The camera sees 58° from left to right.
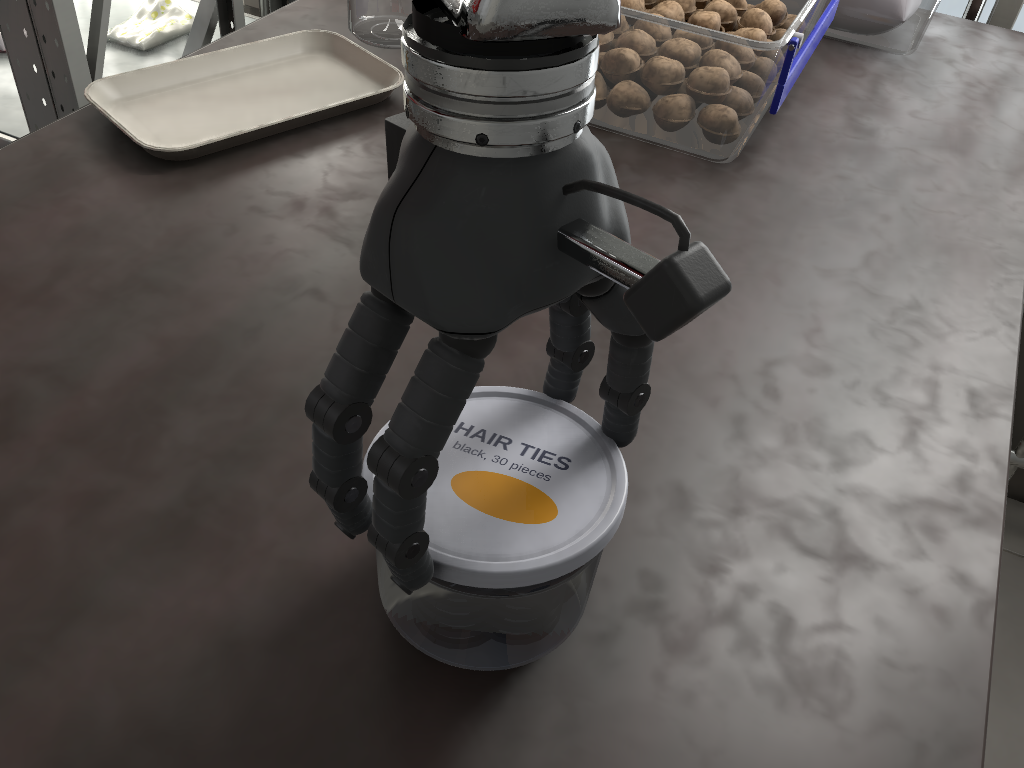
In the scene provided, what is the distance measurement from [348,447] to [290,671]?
0.124m

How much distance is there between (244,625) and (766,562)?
0.829 feet

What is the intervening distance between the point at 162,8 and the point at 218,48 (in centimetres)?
67.3

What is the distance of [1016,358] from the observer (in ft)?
1.977

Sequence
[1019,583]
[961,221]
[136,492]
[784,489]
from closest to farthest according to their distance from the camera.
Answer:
[136,492] < [784,489] < [961,221] < [1019,583]

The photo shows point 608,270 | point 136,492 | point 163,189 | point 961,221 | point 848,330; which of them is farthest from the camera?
point 961,221

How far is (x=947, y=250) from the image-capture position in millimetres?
694

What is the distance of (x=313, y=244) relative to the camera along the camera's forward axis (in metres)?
0.629

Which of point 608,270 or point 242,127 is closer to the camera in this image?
point 608,270

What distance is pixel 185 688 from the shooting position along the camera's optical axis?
38.6 cm

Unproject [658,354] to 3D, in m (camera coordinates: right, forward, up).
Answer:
(0.091, 0.574, 0.018)

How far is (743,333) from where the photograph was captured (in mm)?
597

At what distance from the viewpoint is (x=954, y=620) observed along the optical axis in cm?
44.5

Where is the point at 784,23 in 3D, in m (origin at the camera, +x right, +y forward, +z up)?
(0.275, 0.929, 0.364)

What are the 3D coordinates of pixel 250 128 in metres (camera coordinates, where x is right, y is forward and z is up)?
(-0.200, 0.703, 0.195)

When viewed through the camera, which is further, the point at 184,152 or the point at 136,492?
the point at 184,152

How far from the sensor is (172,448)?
1.584 feet

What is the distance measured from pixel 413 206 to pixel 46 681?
10.38 inches

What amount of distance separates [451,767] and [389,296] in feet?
0.647

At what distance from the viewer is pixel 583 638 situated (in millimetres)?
420

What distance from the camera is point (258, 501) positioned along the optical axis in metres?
0.462

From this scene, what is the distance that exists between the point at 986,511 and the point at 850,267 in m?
0.226

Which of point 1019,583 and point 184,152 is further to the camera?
point 1019,583
